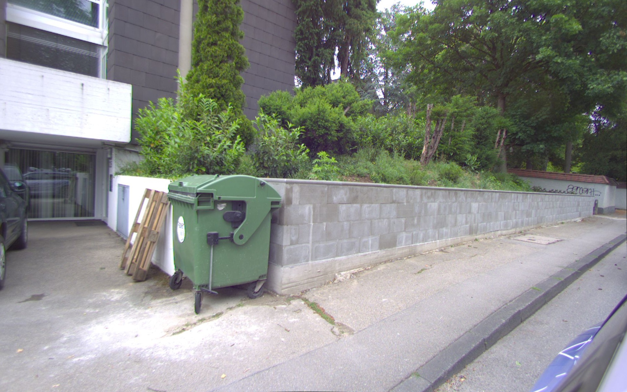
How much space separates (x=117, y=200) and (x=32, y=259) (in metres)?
2.62

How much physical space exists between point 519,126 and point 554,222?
7.17 metres

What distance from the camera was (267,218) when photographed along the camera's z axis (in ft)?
12.7

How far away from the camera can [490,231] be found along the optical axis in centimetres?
835

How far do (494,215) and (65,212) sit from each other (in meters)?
11.9

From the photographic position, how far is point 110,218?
8339 millimetres

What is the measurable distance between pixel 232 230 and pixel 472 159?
1335 cm

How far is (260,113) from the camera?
5713 millimetres

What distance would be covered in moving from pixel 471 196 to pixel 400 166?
2.30m

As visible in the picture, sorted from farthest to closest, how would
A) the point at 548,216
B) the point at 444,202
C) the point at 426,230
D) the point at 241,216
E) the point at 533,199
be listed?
the point at 548,216 > the point at 533,199 > the point at 444,202 > the point at 426,230 > the point at 241,216

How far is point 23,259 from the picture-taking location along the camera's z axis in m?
5.19

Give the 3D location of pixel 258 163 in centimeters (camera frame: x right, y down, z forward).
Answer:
(-92, -49, 588)

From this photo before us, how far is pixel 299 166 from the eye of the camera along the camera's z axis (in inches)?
241

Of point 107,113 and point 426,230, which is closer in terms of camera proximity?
point 426,230

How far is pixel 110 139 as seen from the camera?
24.5 ft

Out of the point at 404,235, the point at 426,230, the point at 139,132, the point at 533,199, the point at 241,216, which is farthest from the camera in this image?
the point at 533,199

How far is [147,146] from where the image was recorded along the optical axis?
6866 millimetres

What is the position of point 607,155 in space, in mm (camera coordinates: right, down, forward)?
(18709, -2236, 20335)

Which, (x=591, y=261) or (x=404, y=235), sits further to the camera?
(x=591, y=261)

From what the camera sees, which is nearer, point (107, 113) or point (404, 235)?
point (404, 235)

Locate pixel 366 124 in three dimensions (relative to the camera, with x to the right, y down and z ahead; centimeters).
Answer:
(187, -213, 1060)

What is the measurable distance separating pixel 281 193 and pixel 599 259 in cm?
728

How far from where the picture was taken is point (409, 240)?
5905 millimetres
